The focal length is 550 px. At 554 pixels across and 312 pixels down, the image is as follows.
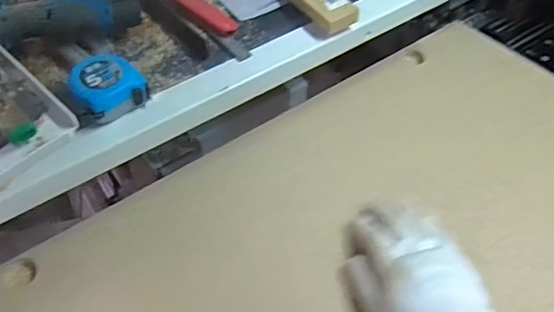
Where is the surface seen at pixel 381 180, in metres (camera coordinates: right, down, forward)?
(0.124, 0.029, 0.677)

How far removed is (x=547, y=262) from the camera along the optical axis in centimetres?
58.5

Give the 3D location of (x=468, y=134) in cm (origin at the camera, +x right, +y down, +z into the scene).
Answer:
(23.9, -2.8, 71.5)

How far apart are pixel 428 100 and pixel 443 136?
5.9 cm

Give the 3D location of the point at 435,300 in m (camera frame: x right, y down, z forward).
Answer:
(0.136, 0.125, 0.496)

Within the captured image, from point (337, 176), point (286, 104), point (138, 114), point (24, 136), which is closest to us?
point (24, 136)

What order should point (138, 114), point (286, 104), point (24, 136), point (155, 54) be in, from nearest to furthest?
point (24, 136), point (138, 114), point (155, 54), point (286, 104)

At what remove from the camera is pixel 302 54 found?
2.106ft

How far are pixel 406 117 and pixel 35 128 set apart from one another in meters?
0.48

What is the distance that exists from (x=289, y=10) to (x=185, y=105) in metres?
0.20

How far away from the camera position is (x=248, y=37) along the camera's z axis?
0.64 metres

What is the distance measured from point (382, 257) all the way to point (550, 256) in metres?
0.18

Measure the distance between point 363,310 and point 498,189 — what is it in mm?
231

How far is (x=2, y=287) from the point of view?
55.6cm

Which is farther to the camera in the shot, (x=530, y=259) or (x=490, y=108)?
(x=490, y=108)

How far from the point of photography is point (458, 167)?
2.224ft

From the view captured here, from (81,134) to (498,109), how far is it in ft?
1.73

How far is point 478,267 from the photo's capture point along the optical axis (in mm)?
575

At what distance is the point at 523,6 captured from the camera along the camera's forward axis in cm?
87.7

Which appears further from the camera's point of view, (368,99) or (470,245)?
(368,99)

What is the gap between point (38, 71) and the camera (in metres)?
0.59

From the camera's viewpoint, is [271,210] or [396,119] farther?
[396,119]

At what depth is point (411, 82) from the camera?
772 mm
